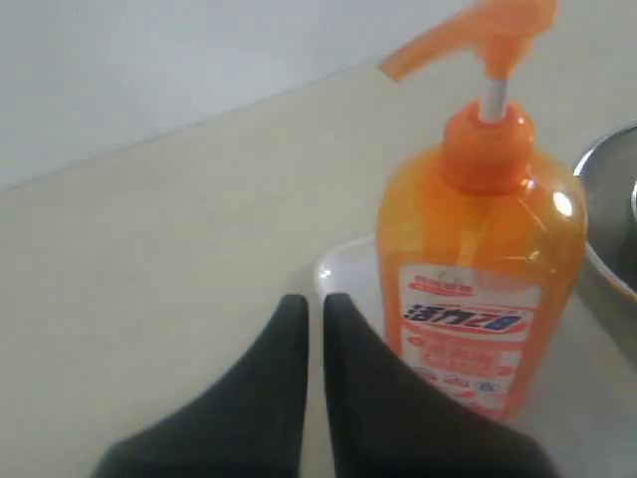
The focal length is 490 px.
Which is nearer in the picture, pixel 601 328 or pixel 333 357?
pixel 333 357

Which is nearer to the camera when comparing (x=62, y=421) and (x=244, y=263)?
(x=62, y=421)

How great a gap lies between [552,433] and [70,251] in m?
0.47

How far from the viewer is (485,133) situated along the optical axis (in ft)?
0.63

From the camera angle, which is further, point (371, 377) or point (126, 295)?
point (126, 295)

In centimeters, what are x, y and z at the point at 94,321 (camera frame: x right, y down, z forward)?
(-20.4, 9.6, 45.4)

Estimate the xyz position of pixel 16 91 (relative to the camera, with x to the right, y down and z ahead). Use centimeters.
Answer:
(-32.1, -13.4, 52.9)

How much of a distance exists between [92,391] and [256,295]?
0.15 metres

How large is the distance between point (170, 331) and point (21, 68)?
321mm

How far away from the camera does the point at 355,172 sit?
0.53 m

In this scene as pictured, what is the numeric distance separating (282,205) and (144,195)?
0.17 meters

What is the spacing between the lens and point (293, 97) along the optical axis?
0.65m

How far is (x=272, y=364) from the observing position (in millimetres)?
81

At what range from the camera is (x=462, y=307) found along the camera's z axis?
228 mm

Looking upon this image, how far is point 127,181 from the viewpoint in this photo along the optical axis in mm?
582

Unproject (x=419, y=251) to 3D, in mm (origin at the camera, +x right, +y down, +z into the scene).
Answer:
(45, 15, 216)

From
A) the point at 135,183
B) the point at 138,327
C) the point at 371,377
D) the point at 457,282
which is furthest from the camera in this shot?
the point at 135,183

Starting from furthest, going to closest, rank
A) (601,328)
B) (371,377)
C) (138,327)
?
(138,327)
(601,328)
(371,377)

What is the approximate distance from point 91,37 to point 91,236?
0.21 meters

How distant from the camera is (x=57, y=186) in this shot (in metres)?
0.60

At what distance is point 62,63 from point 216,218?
231mm

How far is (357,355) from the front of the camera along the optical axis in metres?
0.09

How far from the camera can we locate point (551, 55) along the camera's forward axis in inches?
24.00
